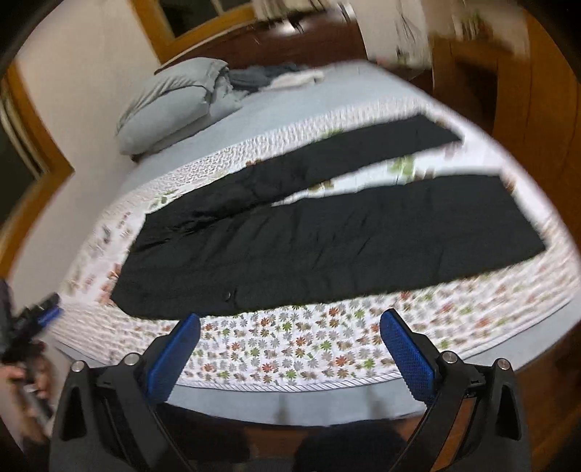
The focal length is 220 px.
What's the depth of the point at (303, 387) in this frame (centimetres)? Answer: 23.9 centimeters
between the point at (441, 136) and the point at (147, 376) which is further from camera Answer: The point at (441, 136)
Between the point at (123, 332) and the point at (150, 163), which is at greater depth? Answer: The point at (150, 163)
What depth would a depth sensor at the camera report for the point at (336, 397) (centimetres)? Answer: 22.4 centimeters
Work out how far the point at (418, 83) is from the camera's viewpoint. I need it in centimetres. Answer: 119.1 centimeters
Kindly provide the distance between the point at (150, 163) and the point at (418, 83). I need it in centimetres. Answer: 203.0 centimeters
